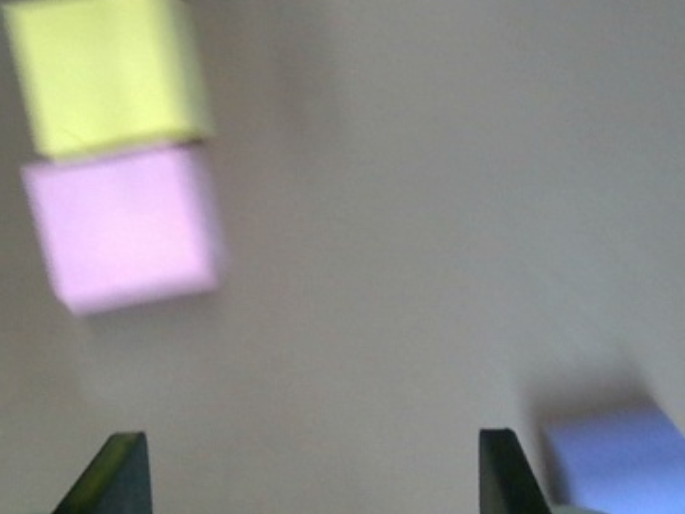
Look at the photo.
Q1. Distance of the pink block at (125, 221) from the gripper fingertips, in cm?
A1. 18.0 centimeters.

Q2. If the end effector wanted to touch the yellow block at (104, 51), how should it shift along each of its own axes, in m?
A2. 0.097 meters to the left, then 0.099 meters up, then 0.157 meters forward.

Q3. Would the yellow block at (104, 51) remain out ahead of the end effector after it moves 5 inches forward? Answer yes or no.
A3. Yes.

